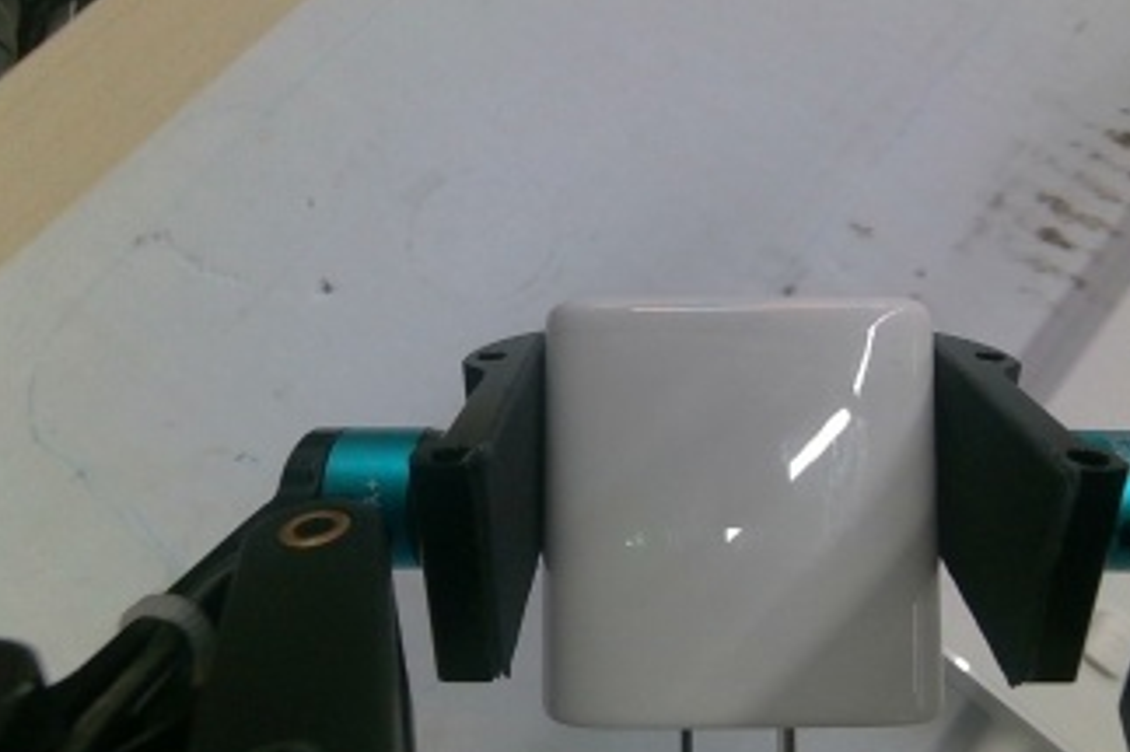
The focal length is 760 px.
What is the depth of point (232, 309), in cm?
24.6
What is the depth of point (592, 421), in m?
0.096
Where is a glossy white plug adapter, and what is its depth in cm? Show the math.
Pixel: (743, 529)
Edges: (743, 302), (743, 725)
Size in the image = 725 - 302 = 423 px
Real size ≈ 5.1 cm
Depth = focal length * real size / size in the image = 760 * 5.1 / 423 = 9.2 cm
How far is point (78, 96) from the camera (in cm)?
27.3
